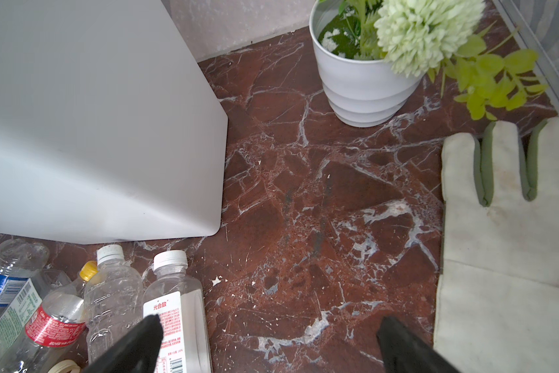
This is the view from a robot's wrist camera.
Question: how should u move the fingers to reach the potted plant located at column 360, row 78 (side, height, depth)
Round it.
Answer: Right by 0.09 metres; up by 0.09 metres; forward by 0.17 metres.

Question: Which way should the end effector shift to line up with the white glove located at column 512, row 257, left or right?
Answer: Right.

Question: How far in front of the end effector tip, along its axis, is the white glove located at column 512, row 257? Round it.
Answer: 0.10 metres.

